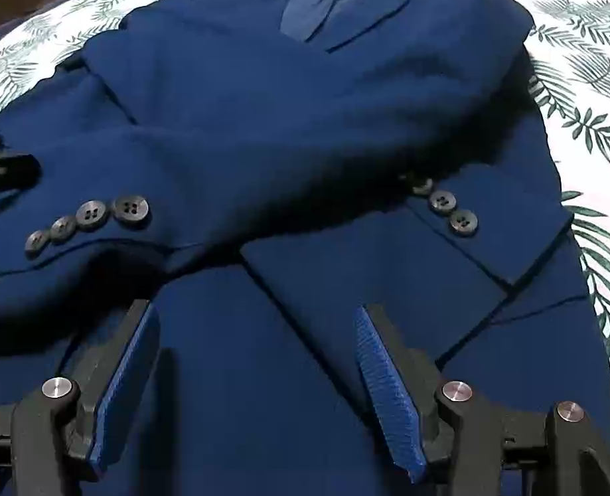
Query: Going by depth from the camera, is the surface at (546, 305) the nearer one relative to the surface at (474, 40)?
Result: Yep.
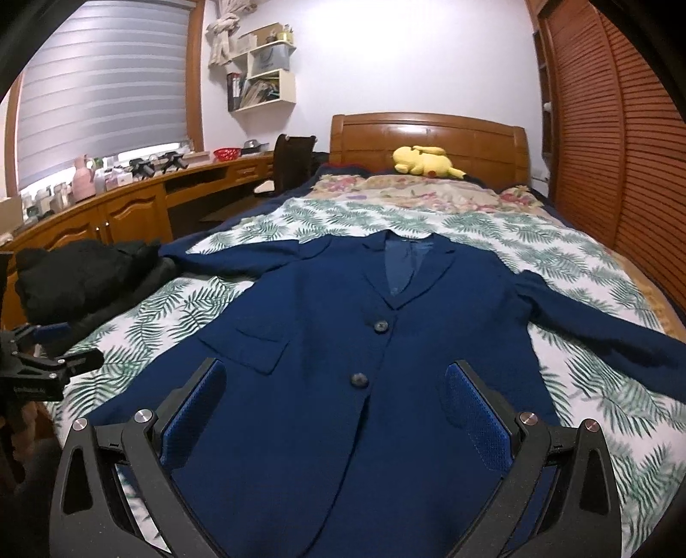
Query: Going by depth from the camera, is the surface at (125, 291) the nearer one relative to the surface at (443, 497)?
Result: Nope.
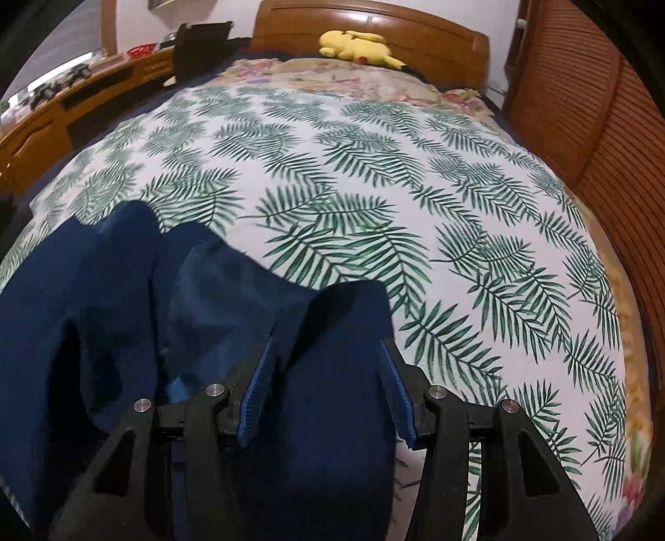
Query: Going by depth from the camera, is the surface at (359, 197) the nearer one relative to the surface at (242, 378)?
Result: Nope.
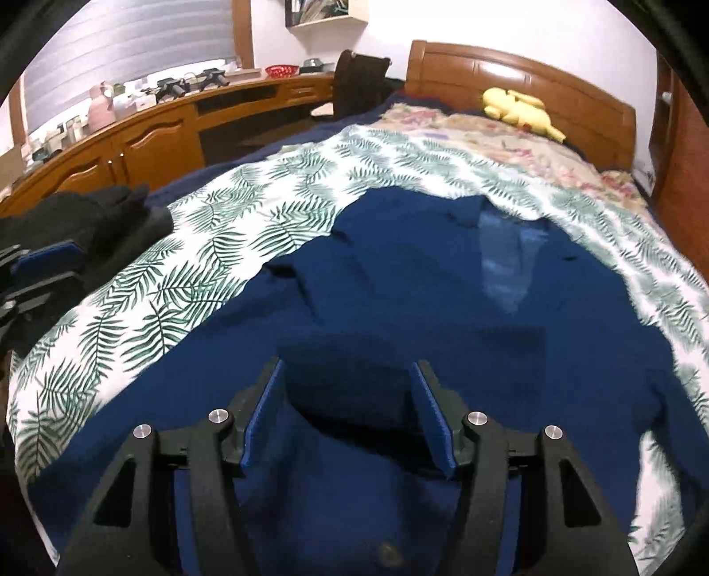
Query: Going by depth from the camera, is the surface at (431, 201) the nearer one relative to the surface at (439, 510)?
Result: Nope.
